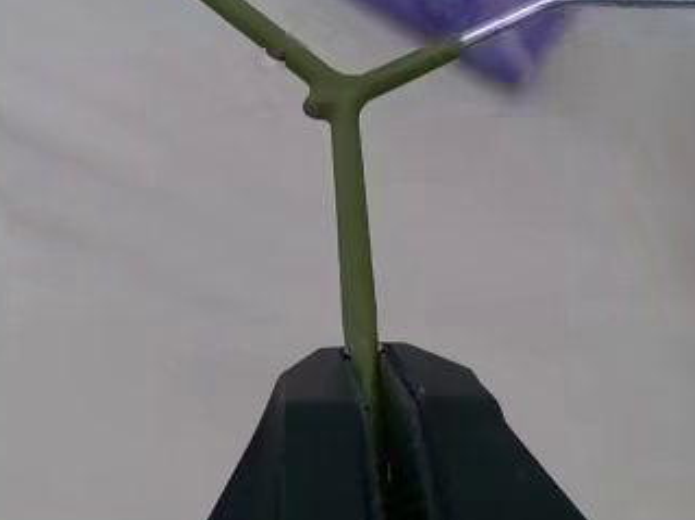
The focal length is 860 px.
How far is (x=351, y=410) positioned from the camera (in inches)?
3.08

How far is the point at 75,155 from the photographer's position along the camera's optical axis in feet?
0.933

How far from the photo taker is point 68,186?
0.896 ft

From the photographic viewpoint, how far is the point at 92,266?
0.839ft

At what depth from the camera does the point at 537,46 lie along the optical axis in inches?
18.16

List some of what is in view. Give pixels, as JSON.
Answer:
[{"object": "thin olive wire hanger", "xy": [347, 227]}]

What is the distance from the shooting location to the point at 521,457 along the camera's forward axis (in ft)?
0.245

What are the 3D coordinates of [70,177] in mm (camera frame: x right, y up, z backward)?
(-90, 27, -277)

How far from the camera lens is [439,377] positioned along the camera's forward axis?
0.086 meters

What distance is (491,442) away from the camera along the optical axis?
75mm

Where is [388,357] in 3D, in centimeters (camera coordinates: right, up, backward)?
(0.4, -1.0, -9.1)
